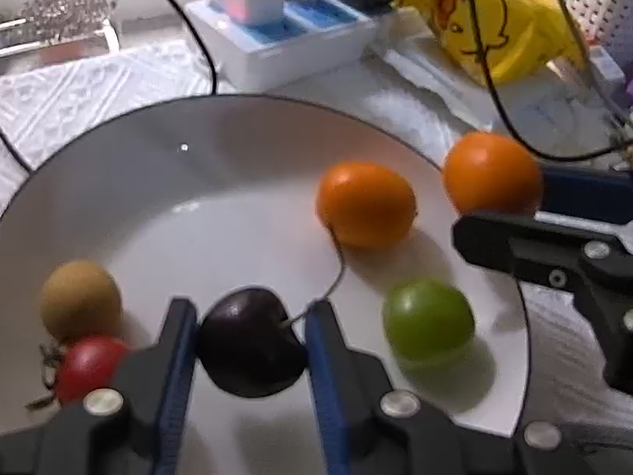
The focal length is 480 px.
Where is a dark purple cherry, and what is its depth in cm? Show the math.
Location: (251, 344)
Edges: (203, 368), (291, 324)
Size in pixels = √((291 - 203)² + (368 - 324)²) = 98 px
True size ≈ 2.4 cm
Depth = focal length · true size / size in pixels = 480 · 2.4 / 98 = 11.8 cm
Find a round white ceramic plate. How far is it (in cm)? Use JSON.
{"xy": [94, 191], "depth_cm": 16.7}
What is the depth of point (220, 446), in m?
0.123
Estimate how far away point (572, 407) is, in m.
0.139
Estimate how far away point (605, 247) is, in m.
0.096
